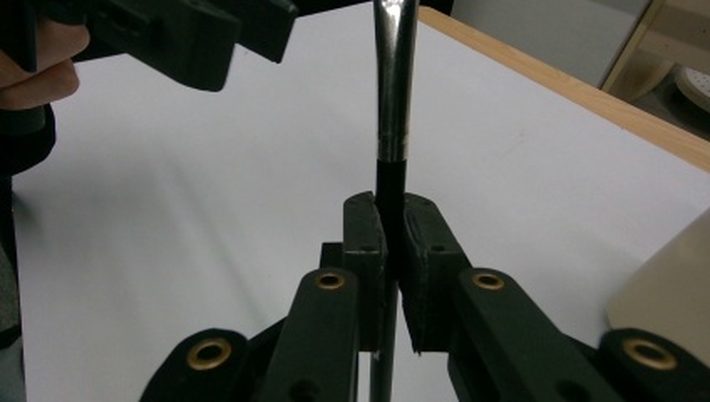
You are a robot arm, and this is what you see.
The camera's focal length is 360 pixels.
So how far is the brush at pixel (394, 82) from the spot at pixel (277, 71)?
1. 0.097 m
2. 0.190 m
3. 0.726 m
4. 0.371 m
4. 0.371 m
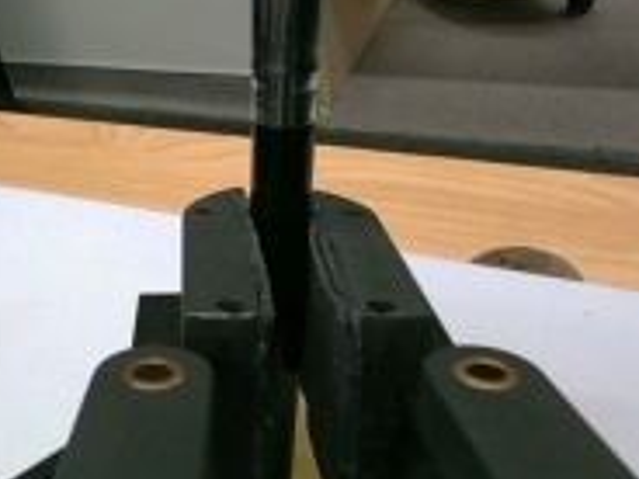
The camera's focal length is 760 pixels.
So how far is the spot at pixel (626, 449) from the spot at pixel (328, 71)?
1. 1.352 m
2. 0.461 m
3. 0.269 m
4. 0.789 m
1. 1.352 m
